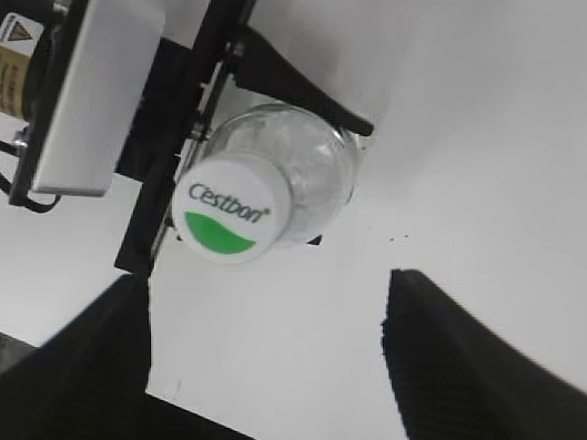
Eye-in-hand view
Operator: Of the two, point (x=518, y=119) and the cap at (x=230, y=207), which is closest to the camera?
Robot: The cap at (x=230, y=207) is the nearer one.
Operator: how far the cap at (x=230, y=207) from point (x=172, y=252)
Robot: It comes to 20.7 cm.
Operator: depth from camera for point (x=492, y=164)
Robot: It's roughly 29.9 cm from the lens.
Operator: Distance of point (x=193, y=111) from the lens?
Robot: The depth is 23.0 cm.
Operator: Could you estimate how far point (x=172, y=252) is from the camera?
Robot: Approximately 34.8 cm.
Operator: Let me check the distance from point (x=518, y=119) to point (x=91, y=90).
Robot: Approximately 22.1 cm.
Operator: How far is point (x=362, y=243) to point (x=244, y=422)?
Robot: Looks like 15.0 cm.
